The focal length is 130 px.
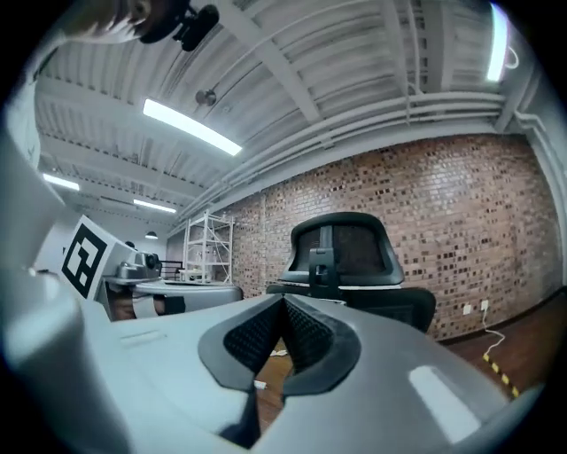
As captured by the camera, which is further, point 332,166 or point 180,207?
point 180,207

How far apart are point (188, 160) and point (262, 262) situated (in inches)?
98.17

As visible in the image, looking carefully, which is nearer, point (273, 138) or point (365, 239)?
point (365, 239)

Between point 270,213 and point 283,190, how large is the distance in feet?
1.398

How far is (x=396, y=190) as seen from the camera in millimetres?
1188

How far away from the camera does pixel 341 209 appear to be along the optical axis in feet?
5.025

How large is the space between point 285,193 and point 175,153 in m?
2.280

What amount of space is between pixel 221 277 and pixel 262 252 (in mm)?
1375

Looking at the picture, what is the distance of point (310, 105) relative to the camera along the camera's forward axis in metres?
1.163

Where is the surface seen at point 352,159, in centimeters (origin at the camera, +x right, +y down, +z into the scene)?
(87.4, -91.2, 153.5)

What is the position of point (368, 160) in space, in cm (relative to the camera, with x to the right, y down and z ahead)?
(104.1, -85.6, 140.4)

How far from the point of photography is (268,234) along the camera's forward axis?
6.943ft

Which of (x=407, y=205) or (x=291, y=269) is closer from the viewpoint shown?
(x=291, y=269)

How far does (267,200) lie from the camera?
2258 mm

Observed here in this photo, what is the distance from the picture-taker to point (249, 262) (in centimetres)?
226.6

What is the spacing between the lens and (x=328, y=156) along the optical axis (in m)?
1.723

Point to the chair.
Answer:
(346, 258)

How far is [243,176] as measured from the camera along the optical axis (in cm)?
225.0
